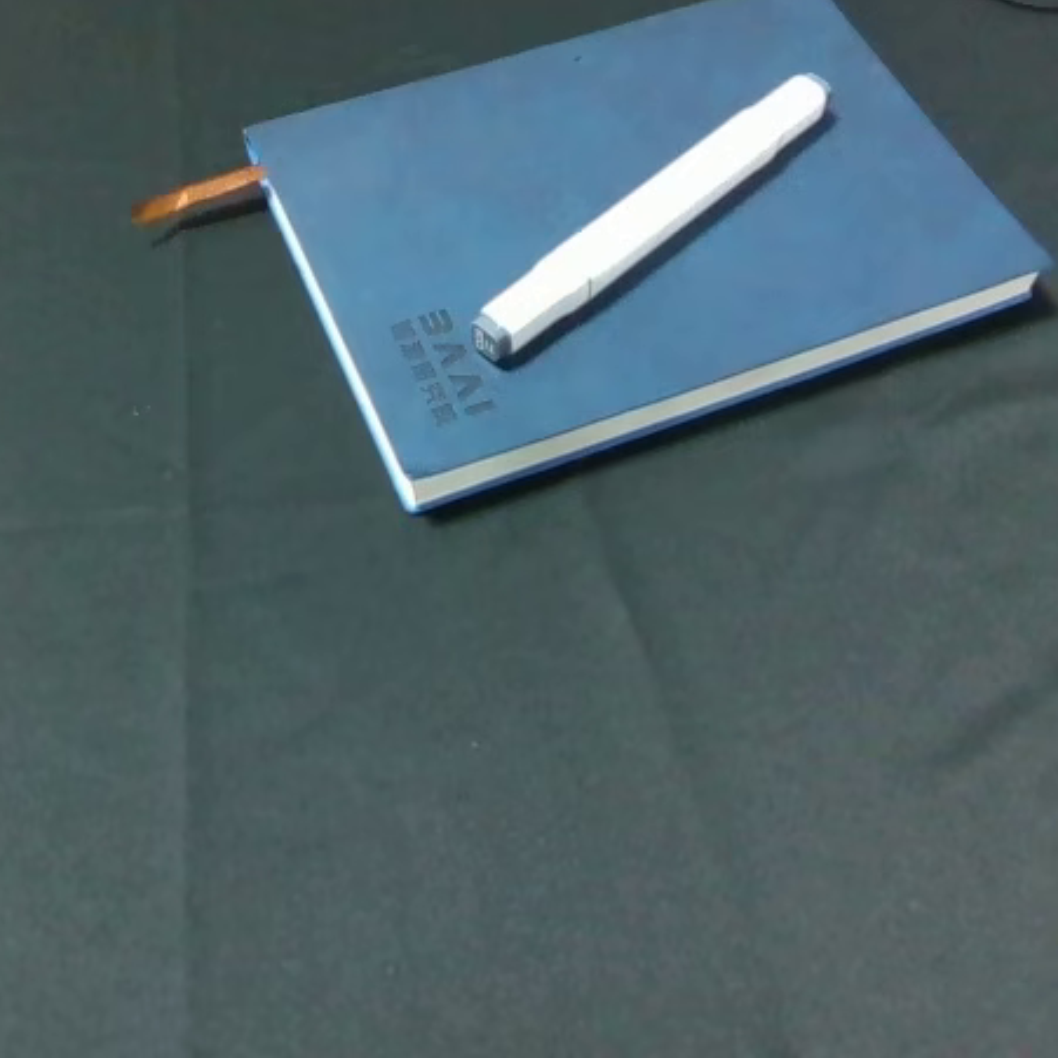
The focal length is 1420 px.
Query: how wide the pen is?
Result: Around 1.8 centimetres
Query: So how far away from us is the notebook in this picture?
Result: Around 44.5 centimetres
